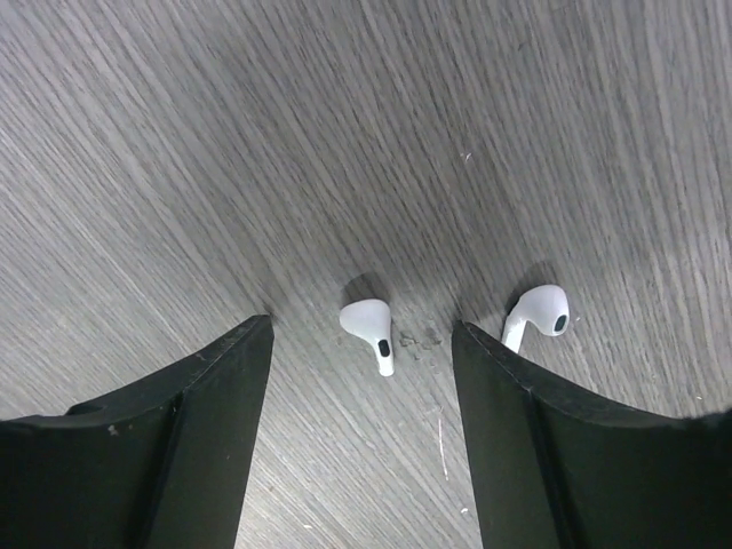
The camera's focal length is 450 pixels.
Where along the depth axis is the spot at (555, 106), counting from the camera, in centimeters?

Depth: 12.0 cm.

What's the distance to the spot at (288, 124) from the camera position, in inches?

I'd say 4.8 in.

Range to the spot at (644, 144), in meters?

0.124 m.

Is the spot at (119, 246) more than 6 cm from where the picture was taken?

yes

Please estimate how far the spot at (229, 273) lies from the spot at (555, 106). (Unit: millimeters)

Looks like 108 mm.

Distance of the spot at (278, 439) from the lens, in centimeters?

About 18.0 cm.

